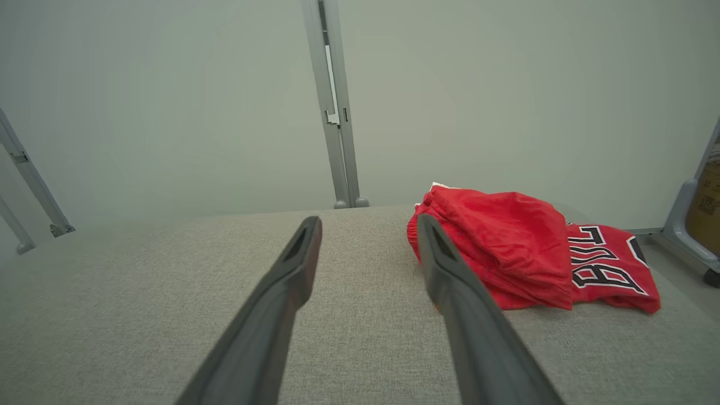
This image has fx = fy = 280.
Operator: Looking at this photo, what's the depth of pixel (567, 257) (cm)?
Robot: 25.9 cm.
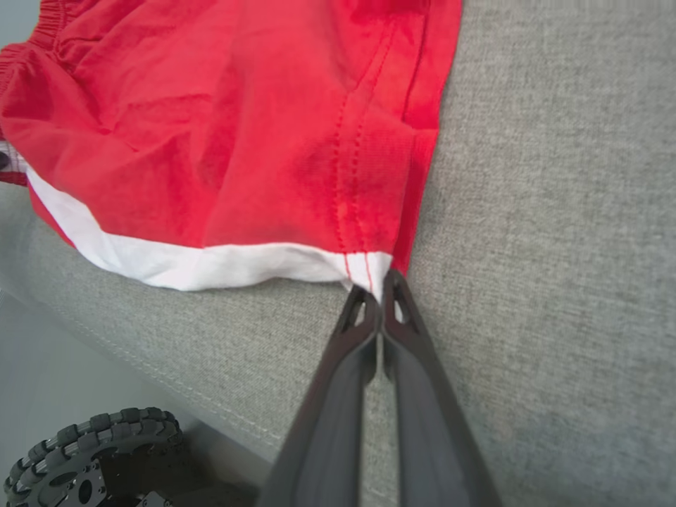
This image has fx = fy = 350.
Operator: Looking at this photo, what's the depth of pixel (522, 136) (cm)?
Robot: 9.9 cm.
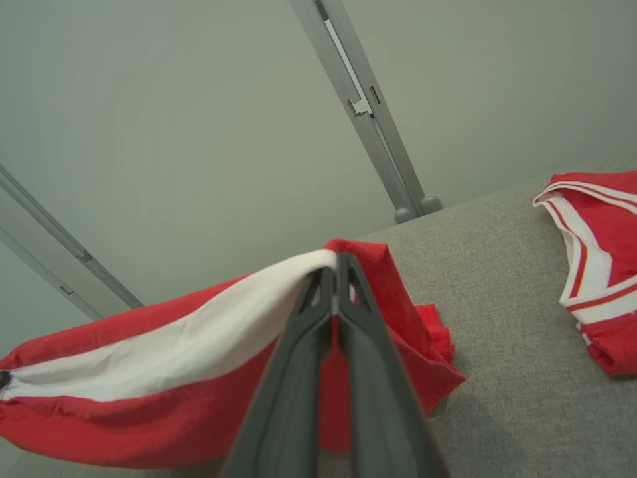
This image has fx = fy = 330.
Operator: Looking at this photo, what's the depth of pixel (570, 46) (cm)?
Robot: 50.7 cm.
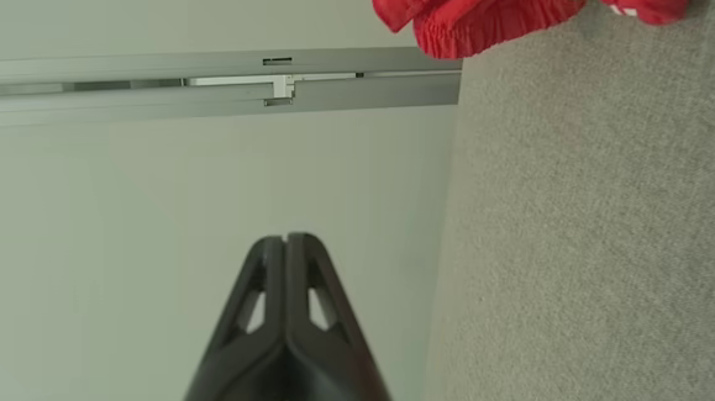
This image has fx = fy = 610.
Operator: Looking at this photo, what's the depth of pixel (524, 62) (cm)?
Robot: 31.2 cm.
